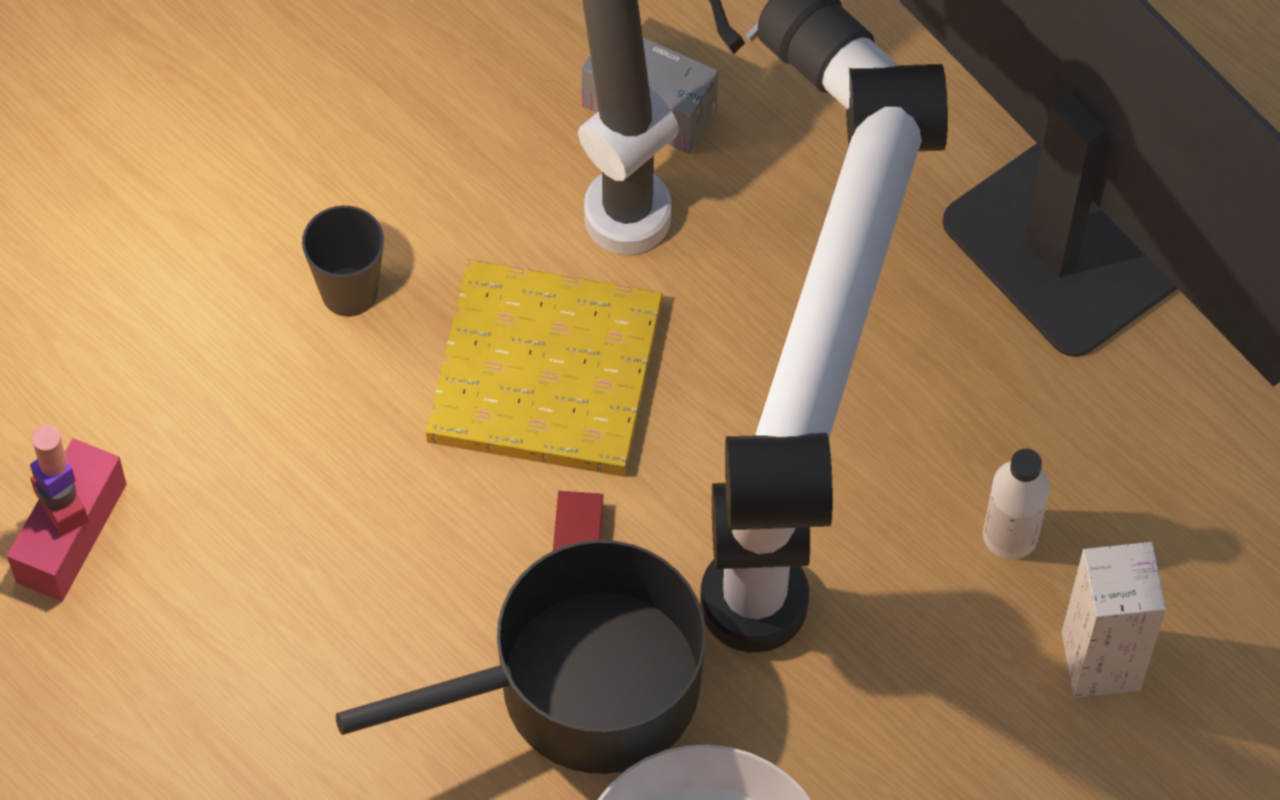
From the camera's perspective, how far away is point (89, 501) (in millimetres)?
3787

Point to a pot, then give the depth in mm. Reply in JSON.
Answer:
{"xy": [584, 659], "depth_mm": 3779}

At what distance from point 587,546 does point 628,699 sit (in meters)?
0.162

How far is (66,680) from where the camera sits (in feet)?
12.365

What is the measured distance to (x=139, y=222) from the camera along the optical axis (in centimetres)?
400.5

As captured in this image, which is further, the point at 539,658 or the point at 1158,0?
the point at 1158,0

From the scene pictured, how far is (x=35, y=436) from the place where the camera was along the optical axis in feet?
11.998

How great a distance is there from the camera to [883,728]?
3753mm

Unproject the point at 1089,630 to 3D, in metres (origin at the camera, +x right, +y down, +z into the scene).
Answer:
(0.426, 0.218, 3.639)

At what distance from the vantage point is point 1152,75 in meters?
3.599

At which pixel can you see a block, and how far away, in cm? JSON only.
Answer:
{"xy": [67, 553], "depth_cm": 376.4}

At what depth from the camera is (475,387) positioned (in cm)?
389.3

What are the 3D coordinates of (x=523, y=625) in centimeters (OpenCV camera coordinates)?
(-11.5, 22.2, 378.5)

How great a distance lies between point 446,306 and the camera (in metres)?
3.962

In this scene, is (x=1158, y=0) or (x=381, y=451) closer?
(x=381, y=451)

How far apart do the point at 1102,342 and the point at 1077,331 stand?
2.8 centimetres

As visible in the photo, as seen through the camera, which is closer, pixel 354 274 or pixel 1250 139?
pixel 1250 139

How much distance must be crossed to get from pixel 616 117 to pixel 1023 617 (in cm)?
63.8

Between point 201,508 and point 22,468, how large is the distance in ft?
0.616
